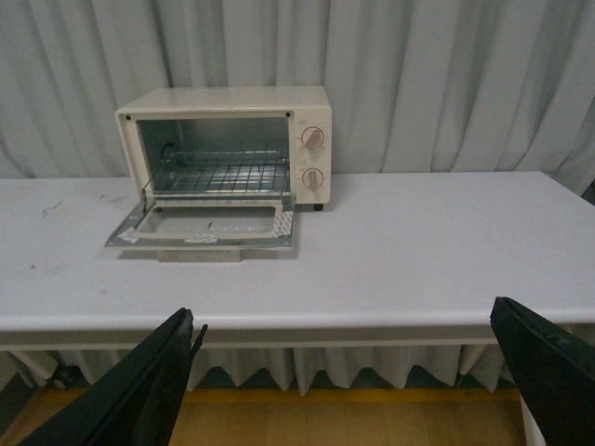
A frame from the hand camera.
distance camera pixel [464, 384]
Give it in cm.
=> 110.3 centimetres
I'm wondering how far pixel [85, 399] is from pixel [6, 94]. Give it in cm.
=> 93.1 centimetres
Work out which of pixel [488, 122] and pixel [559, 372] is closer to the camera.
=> pixel [559, 372]
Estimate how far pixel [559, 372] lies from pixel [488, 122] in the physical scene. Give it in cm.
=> 80.3 centimetres
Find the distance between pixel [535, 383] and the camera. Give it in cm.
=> 8.5 centimetres
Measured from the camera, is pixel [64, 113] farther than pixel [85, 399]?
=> yep
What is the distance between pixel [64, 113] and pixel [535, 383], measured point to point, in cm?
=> 92.2 centimetres
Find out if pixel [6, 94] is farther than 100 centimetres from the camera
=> nope
